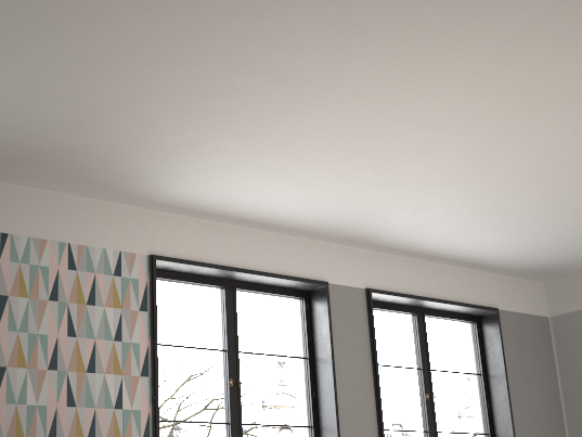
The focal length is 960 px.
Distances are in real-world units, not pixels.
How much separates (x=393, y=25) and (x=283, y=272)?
140 inches

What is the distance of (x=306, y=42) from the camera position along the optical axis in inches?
201

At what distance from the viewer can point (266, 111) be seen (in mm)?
5875

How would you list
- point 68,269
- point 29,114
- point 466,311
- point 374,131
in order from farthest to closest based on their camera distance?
1. point 466,311
2. point 68,269
3. point 374,131
4. point 29,114

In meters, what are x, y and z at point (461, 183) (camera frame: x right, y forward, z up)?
(1.28, 7.37, 0.26)

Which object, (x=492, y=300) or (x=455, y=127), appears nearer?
(x=455, y=127)

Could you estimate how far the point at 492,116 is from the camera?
20.3 feet

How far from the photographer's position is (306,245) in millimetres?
8449

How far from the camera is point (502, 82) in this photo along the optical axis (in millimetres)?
5738

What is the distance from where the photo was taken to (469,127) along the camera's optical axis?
6342 millimetres

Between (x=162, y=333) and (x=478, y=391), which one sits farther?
(x=162, y=333)

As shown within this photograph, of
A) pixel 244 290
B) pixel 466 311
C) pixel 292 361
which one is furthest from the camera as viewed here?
pixel 292 361

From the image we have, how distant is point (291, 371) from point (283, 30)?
1750 inches

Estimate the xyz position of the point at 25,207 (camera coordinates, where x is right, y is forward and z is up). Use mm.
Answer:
(-1906, 6763, 78)

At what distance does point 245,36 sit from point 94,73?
89 centimetres

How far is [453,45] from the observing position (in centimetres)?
525

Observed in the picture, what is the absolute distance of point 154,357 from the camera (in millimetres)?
7080

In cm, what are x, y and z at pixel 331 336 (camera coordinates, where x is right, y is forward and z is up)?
(34, 829, -102)

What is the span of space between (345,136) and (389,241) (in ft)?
8.33

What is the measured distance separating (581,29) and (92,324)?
3820mm

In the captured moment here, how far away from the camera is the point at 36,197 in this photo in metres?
6.84

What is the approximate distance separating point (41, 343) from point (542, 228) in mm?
4505

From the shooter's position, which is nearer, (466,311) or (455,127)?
(455,127)
